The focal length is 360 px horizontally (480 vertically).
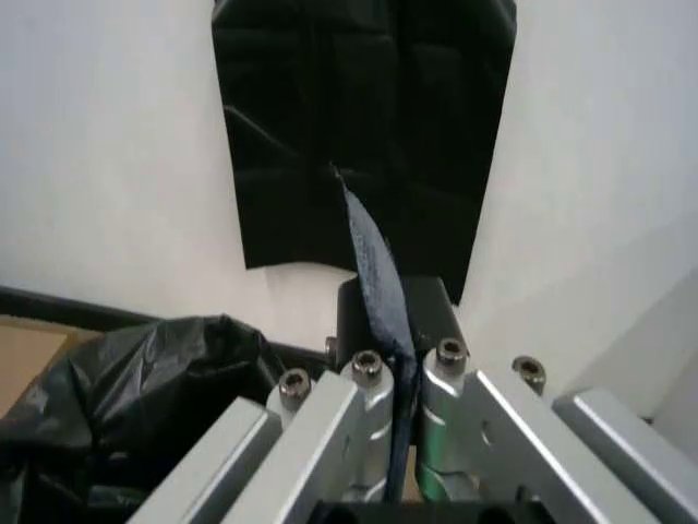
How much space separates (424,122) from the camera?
0.382 meters

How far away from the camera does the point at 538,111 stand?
0.384 m

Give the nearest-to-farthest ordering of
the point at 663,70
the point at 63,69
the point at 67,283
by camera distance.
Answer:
1. the point at 663,70
2. the point at 63,69
3. the point at 67,283

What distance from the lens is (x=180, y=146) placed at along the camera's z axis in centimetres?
48.5

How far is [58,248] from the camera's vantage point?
61.7 cm

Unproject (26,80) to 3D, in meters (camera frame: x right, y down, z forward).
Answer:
(-0.438, -0.187, 0.478)

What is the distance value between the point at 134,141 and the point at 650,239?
687 millimetres

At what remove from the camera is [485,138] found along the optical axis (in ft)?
1.224

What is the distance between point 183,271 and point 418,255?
0.393 meters

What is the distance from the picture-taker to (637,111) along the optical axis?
0.368 m

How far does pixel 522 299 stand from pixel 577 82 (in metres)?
0.224

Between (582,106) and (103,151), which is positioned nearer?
(582,106)

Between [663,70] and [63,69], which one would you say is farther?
[63,69]

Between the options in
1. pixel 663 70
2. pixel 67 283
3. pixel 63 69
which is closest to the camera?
pixel 663 70

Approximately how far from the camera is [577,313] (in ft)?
1.618

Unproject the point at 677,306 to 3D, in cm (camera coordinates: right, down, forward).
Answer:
(44.4, 4.4, 46.4)

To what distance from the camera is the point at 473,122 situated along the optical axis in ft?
1.213

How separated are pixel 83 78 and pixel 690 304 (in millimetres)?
837

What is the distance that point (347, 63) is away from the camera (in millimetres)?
373

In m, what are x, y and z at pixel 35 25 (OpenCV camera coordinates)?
(-0.393, -0.225, 0.442)

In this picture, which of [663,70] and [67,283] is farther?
[67,283]

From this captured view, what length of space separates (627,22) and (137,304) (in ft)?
2.506

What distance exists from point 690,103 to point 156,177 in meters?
0.652
